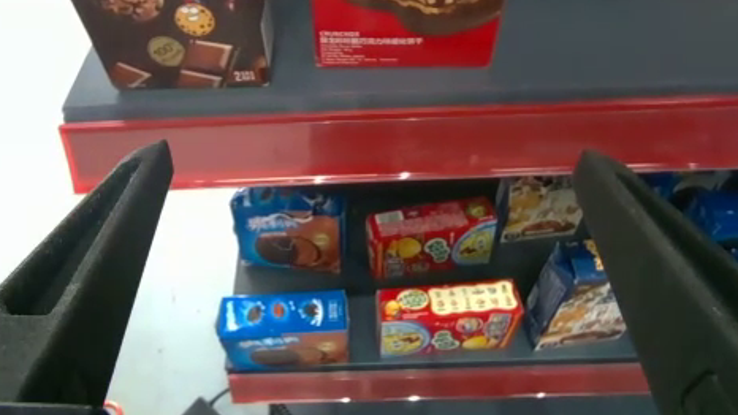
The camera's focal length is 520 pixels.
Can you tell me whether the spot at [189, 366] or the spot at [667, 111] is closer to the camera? the spot at [667, 111]
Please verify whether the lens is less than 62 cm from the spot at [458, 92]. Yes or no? yes
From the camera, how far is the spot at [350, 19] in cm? around 24.7 cm
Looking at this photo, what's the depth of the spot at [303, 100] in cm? around 25.4 cm
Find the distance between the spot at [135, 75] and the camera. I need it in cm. around 24.8 cm
